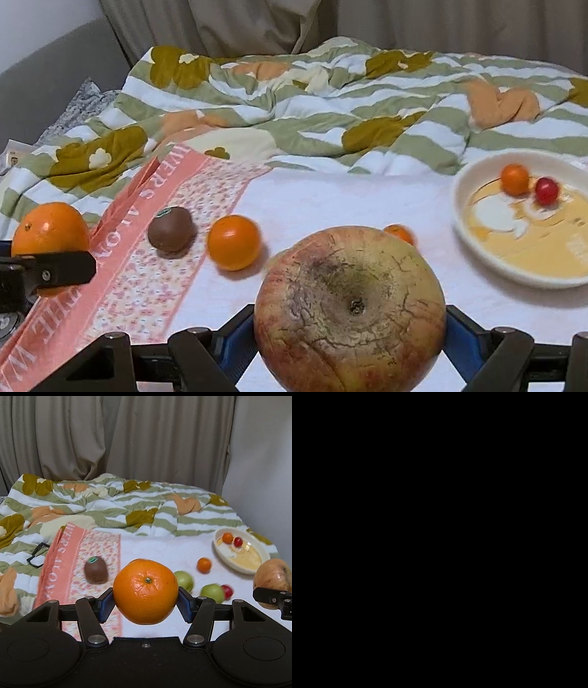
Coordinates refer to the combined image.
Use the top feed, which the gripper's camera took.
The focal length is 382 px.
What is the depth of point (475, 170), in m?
0.408
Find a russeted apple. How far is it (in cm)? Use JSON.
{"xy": [349, 323], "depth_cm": 10.8}
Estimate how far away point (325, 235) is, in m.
0.125
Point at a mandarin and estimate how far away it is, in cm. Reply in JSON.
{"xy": [233, 242], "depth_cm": 35.4}
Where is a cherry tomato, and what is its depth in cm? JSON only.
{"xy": [547, 191], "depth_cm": 37.3}
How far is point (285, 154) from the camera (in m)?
0.868
